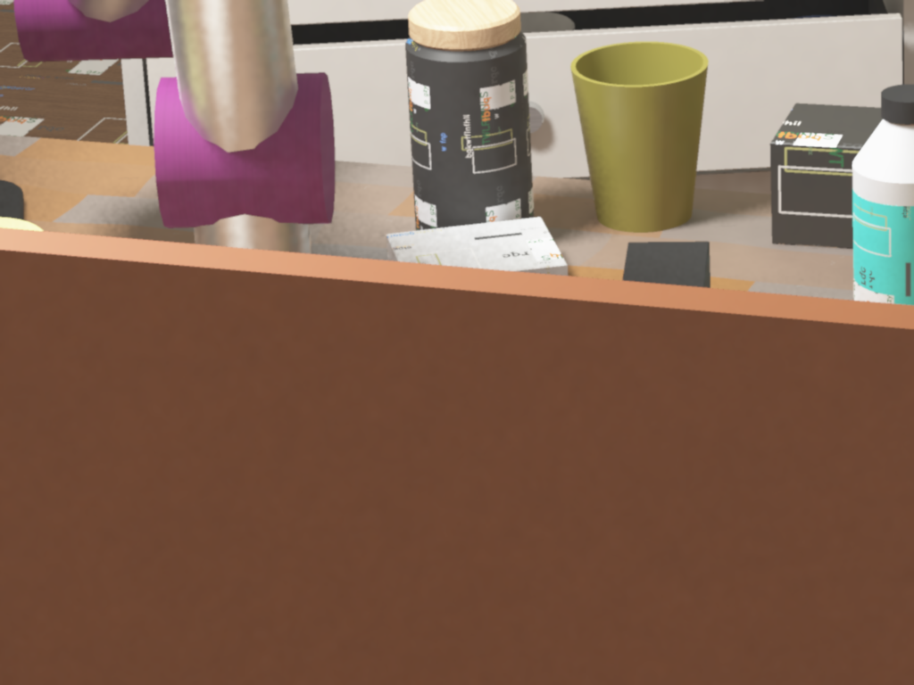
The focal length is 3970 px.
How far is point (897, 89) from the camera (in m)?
2.197
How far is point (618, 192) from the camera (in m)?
2.377
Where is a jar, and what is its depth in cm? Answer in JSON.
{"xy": [469, 113], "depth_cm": 231.7}
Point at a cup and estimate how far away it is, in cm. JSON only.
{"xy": [641, 131], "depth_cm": 235.2}
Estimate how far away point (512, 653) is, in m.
1.424
